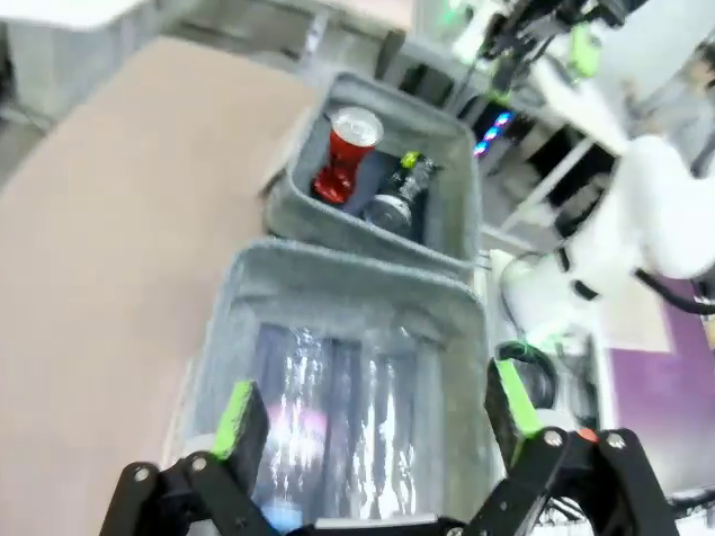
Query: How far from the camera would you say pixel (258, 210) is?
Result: roughly 45.3cm
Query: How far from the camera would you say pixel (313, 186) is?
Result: roughly 47.8cm
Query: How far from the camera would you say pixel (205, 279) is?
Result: roughly 38.2cm
